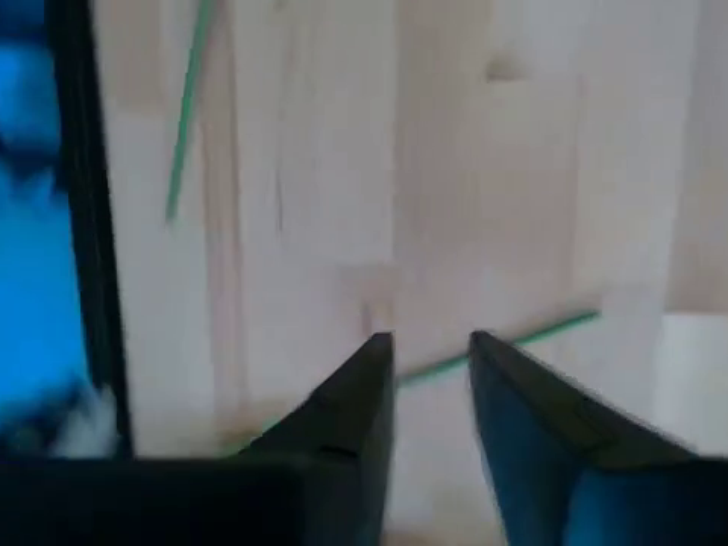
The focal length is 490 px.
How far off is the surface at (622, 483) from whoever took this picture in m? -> 0.050
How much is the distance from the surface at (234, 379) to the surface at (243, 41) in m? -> 0.205
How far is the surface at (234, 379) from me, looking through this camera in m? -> 0.322
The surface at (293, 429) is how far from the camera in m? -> 0.063
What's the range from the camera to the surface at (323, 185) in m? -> 0.281
